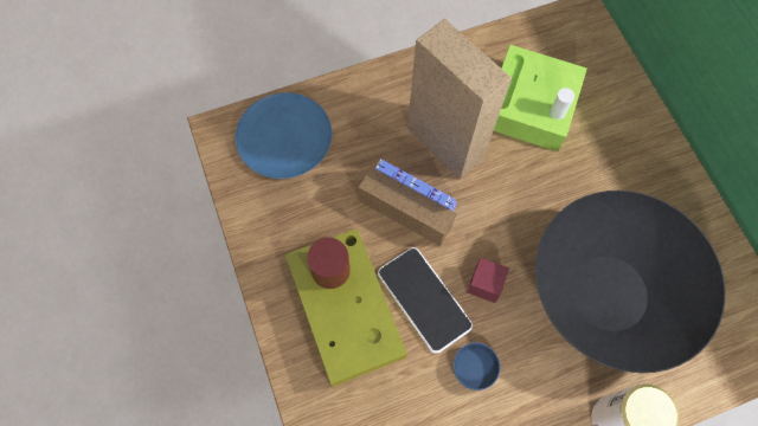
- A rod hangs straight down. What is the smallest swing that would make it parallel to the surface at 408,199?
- Roughly 90 deg.
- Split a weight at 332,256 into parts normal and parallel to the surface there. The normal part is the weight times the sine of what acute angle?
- Roughly 90 deg.
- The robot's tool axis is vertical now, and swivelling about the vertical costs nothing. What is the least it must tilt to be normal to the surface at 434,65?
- Roughly 89 deg.
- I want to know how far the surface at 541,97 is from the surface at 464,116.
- Roughly 8.0 inches.
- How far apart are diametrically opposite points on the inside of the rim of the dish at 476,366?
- Roughly 2.3 inches.
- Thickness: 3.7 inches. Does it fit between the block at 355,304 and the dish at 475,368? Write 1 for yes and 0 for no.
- 0
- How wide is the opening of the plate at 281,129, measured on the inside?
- Roughly 5.7 inches.
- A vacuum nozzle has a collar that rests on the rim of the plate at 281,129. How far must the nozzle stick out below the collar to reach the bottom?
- Roughly 0.3 inches.
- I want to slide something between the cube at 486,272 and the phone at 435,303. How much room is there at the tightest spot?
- Roughly 0.8 inches.
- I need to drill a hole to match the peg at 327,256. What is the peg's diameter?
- Roughly 2.1 inches.
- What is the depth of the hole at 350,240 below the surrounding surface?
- Roughly 0.8 inches.
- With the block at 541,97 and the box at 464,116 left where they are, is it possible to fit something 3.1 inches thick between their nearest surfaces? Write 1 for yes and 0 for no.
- 0
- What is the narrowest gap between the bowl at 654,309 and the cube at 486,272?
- Roughly 1.6 inches.
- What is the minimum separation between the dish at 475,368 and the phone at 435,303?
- Roughly 0.5 inches.
